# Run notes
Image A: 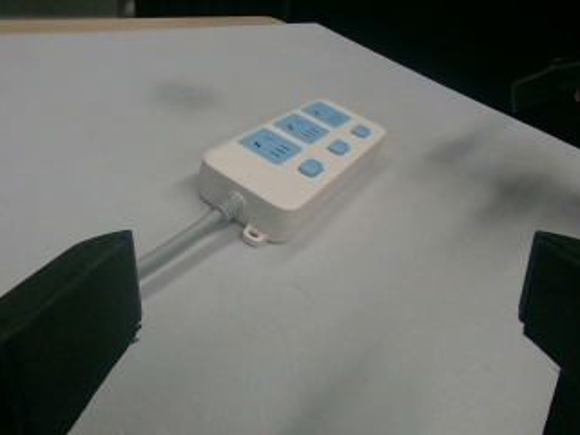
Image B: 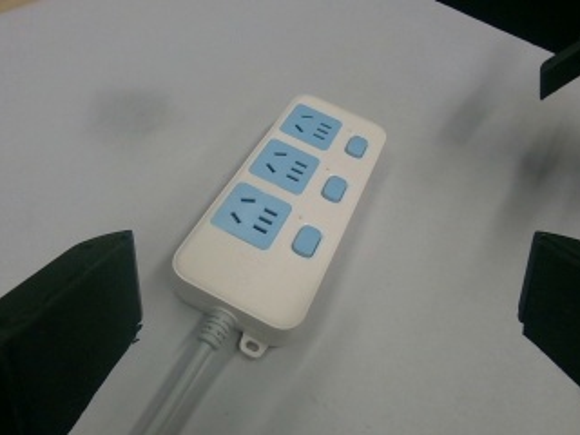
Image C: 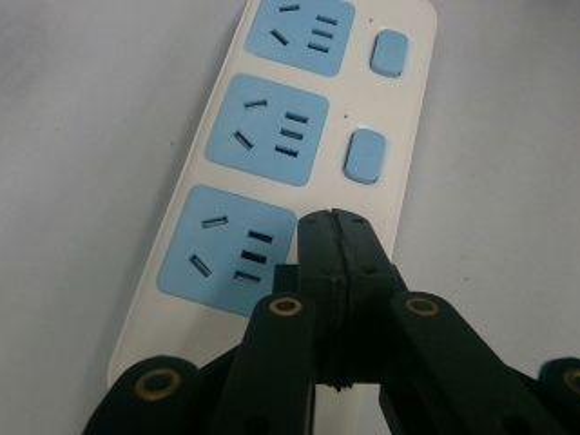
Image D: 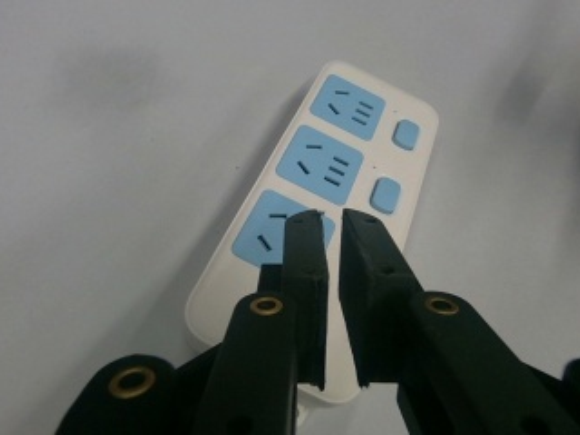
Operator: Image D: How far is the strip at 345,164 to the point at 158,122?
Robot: 10.1 centimeters.
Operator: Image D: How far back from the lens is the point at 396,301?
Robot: 7.6 centimeters.
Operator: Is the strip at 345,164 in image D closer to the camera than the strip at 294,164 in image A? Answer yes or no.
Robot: Yes.
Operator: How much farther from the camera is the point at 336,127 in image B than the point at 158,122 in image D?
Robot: 5.6 centimeters.
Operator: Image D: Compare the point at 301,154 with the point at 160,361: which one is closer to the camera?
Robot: The point at 160,361.
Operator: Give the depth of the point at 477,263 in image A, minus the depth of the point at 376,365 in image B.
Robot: 6.5 centimeters.
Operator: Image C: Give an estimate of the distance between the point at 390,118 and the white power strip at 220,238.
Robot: 7.0 centimeters.
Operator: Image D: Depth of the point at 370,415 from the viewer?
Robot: 16.4 centimeters.
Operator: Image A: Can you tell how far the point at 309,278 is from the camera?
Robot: 22.5 centimeters.
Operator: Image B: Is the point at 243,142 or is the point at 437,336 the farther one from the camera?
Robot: The point at 243,142.
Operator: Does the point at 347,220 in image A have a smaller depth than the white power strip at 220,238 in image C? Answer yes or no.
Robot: No.
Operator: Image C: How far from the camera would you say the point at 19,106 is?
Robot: 15.7 centimeters.
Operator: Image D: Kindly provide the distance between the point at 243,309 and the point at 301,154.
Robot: 11.9 centimeters.
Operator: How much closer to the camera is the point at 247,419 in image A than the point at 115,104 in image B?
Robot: 12.3 centimeters.
